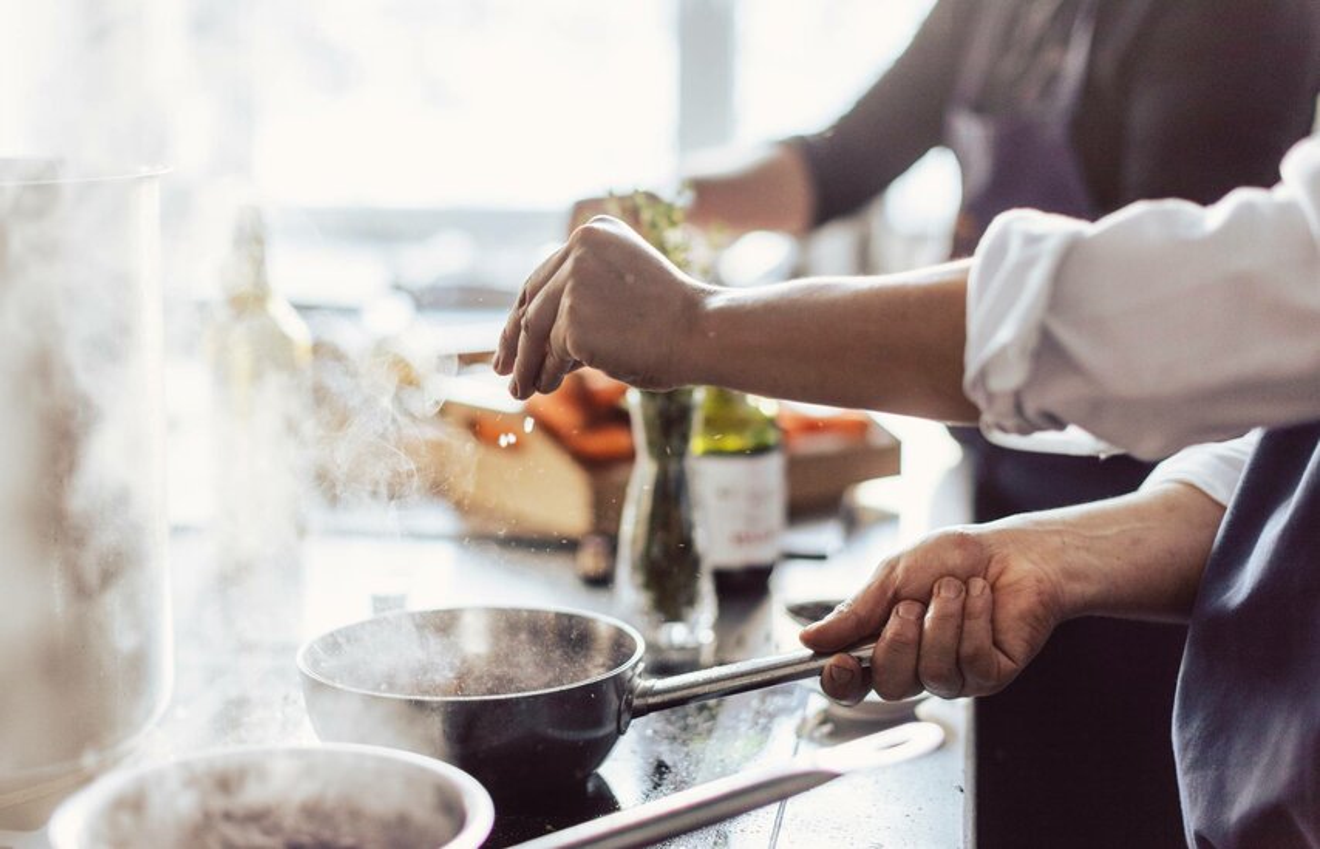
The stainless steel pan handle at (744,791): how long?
About 22 cm
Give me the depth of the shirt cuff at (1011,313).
About 104 cm
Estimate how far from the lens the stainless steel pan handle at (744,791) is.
About 109 cm
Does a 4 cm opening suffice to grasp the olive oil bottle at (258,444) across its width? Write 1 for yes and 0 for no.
0
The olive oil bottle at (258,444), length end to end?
About 32 cm
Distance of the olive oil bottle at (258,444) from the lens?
About 158 cm
